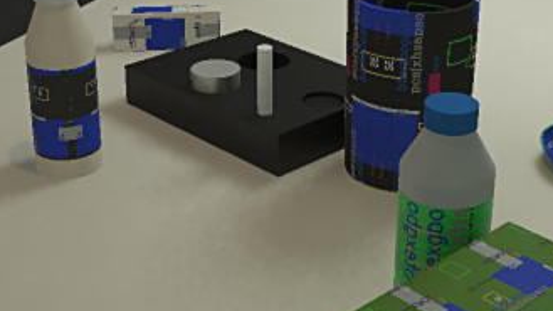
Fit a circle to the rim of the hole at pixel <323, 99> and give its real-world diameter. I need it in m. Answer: 0.033
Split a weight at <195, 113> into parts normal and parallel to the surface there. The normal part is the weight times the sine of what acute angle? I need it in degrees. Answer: 0
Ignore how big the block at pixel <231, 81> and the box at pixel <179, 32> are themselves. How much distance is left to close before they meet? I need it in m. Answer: 0.046
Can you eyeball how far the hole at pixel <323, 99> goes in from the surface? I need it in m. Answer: 0.004
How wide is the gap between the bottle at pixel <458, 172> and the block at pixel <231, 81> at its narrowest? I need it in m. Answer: 0.153
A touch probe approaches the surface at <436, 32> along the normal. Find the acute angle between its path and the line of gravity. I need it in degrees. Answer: 90
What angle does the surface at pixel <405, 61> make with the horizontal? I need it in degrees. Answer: 90
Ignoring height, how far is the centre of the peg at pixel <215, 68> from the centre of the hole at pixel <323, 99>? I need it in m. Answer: 0.089
